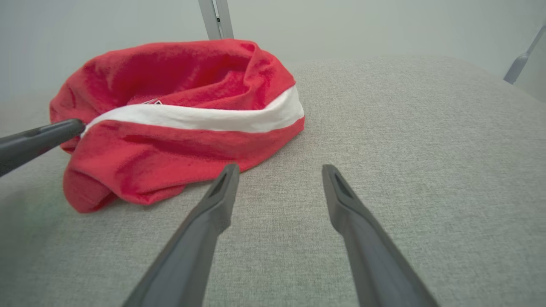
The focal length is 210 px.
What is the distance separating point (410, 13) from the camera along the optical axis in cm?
57.0

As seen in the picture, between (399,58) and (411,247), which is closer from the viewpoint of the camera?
(411,247)

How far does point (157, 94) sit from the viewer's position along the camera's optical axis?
0.180 meters

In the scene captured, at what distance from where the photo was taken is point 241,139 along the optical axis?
16.9 centimetres

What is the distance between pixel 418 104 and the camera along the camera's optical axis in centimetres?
24.4

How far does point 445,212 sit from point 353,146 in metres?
0.085

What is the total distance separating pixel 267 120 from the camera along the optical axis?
0.551 ft

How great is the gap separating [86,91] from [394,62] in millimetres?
402

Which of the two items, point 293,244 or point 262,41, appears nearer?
point 293,244

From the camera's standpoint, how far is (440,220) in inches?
5.75

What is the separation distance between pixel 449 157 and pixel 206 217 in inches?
8.19

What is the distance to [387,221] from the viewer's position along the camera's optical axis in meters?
0.149

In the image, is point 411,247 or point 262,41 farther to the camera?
point 262,41

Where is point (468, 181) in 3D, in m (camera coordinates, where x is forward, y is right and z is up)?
(0.164, 0.155, -0.023)

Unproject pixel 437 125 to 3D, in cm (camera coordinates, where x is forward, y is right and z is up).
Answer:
(21.4, 16.8, 2.8)

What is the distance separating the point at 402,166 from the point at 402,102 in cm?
10.5

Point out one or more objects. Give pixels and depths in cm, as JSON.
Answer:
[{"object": "garment", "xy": [179, 115], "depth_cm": 15.2}]

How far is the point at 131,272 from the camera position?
0.141m
